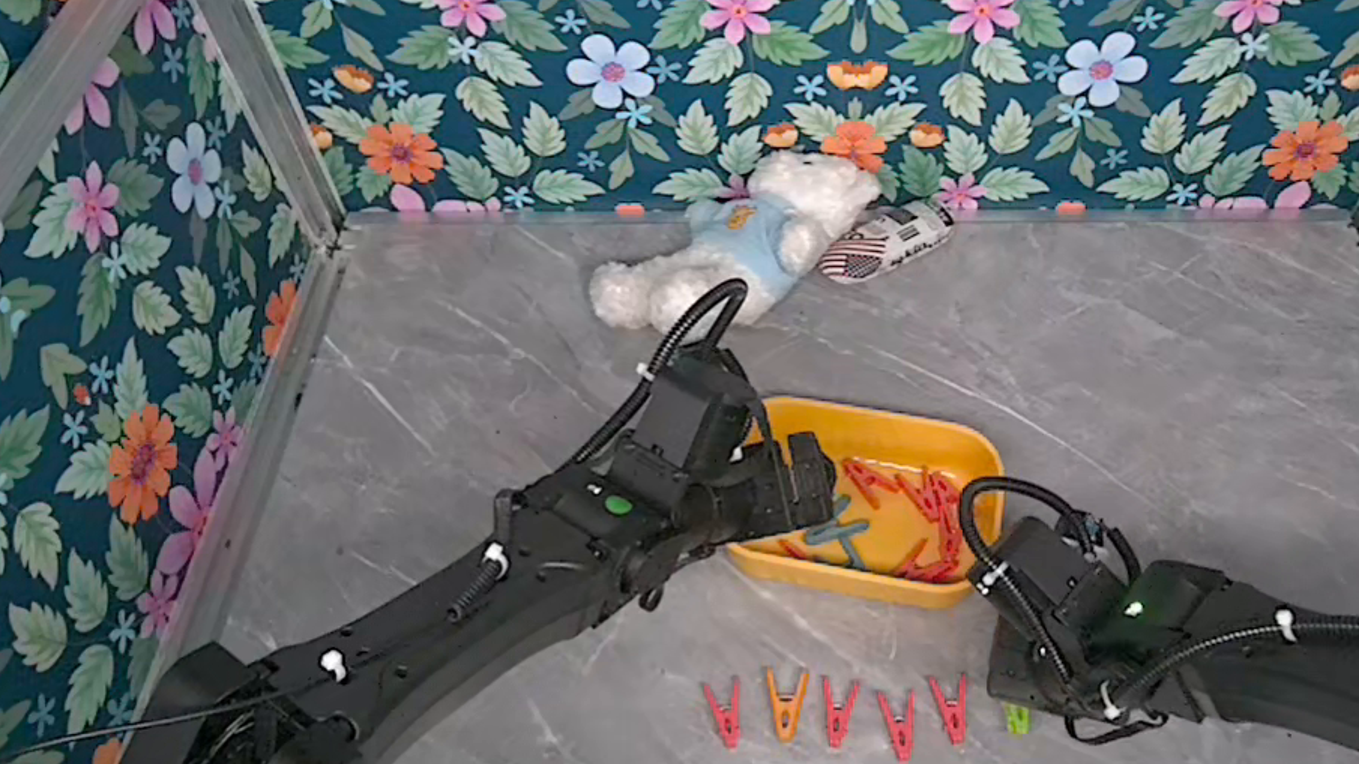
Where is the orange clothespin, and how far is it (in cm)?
(786, 706), 87.4 cm
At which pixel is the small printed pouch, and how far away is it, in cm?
(882, 240), 116.2 cm
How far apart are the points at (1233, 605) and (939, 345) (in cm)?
53.5
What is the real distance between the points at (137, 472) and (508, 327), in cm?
35.2
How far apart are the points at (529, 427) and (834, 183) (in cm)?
38.9
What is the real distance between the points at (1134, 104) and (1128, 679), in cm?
71.0
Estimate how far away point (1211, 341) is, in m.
1.122
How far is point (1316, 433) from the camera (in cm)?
105.1
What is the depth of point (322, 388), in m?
1.095
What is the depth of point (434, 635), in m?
0.507
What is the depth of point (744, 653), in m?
0.917
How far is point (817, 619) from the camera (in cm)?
93.5
